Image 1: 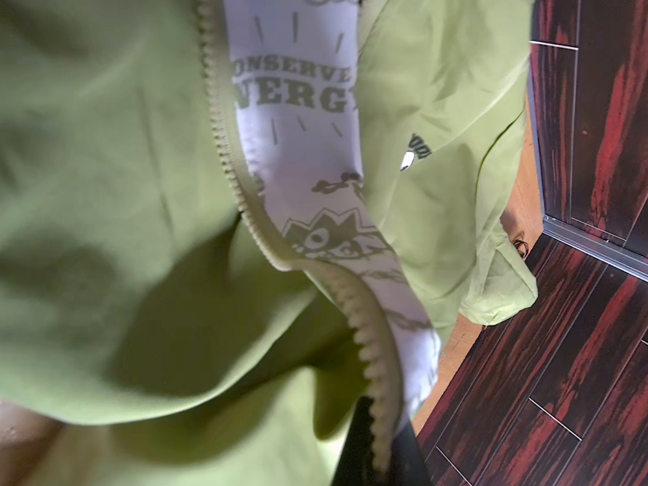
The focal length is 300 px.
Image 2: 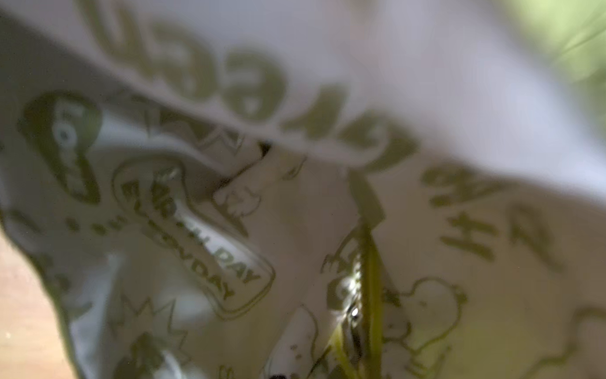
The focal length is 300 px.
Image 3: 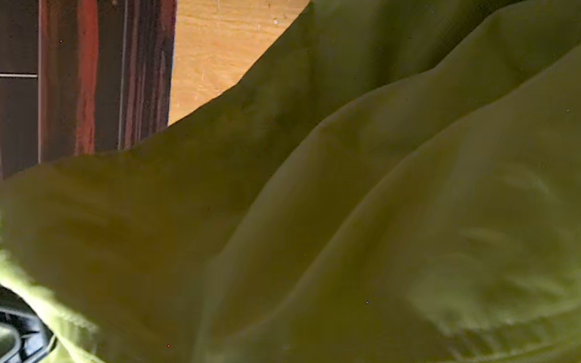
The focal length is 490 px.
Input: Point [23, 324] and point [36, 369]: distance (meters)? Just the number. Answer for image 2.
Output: 0.024
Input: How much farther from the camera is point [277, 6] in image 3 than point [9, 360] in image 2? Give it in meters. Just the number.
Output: 0.311
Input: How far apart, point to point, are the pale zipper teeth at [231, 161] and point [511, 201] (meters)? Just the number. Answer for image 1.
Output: 0.472
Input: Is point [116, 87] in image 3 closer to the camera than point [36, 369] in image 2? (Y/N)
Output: N
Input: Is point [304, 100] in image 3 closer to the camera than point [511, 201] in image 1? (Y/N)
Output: Y
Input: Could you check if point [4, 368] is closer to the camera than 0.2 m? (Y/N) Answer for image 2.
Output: Y
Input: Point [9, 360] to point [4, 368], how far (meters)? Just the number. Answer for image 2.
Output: 0.004
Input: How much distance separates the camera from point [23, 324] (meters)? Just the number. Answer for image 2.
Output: 0.127
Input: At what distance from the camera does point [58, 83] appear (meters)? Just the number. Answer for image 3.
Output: 0.593
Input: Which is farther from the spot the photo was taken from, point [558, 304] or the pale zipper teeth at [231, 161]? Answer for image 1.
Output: point [558, 304]
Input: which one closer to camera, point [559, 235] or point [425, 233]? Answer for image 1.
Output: point [425, 233]
